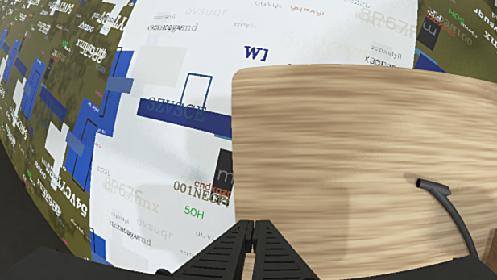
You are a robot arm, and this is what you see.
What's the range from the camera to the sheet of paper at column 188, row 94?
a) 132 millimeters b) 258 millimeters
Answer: a
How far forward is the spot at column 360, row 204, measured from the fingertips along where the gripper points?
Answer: 18 millimeters
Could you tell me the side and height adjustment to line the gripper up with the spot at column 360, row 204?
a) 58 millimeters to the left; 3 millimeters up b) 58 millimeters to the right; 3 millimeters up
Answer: b
